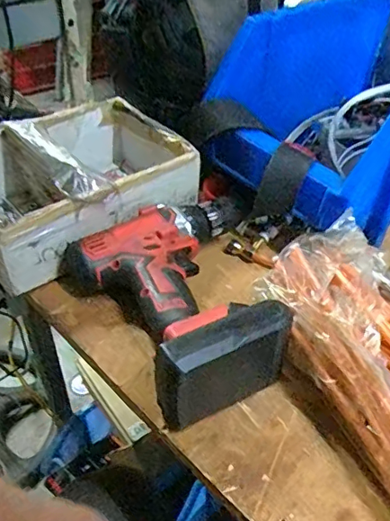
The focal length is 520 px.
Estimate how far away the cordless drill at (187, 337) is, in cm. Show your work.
Edges: (137, 214), (232, 406)
Physical span ≈ 18.4 cm
Span in pixels = √((232 - 137)² + (406 - 214)²) = 214 px
Distance = focal length × physical span / span in pixels = 520 × 18.4 / 214 = 44.7 cm
